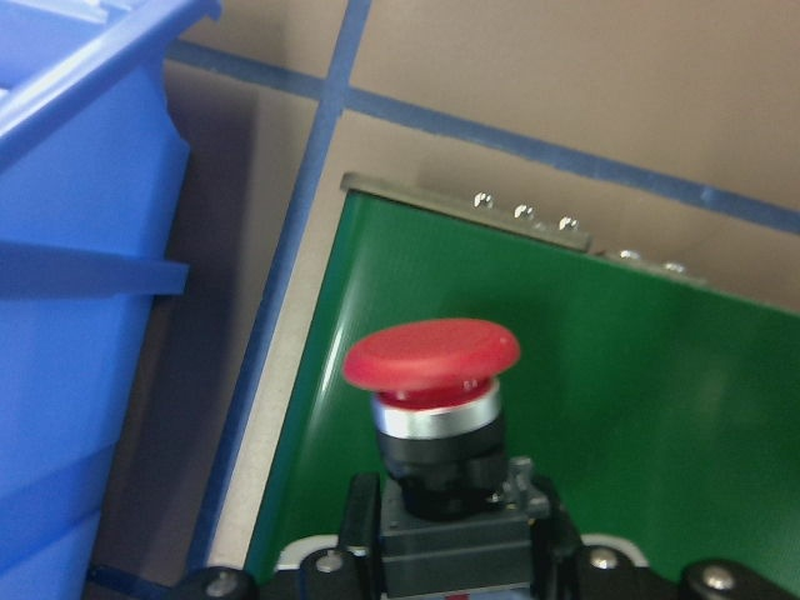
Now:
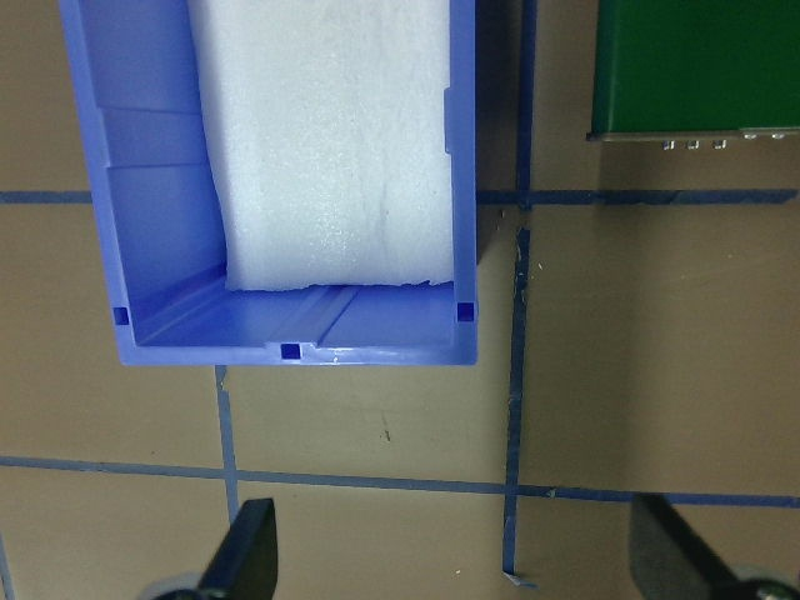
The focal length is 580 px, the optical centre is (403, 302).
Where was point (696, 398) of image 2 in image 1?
out of view
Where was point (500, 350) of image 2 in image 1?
out of view
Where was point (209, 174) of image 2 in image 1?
out of view
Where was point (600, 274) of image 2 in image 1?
out of view
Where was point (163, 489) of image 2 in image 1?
out of view
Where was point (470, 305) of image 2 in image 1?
out of view
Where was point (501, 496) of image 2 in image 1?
out of view
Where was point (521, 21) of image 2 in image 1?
[241, 358]
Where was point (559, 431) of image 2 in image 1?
out of view
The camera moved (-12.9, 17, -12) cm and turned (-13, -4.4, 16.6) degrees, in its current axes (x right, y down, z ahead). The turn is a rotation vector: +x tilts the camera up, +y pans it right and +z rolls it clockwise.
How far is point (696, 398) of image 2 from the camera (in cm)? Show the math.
In image 1: out of view, so can't triangulate
Depth ≈ 43.9 cm
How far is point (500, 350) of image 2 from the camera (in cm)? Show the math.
In image 1: out of view, so can't triangulate
Depth ≈ 44.5 cm
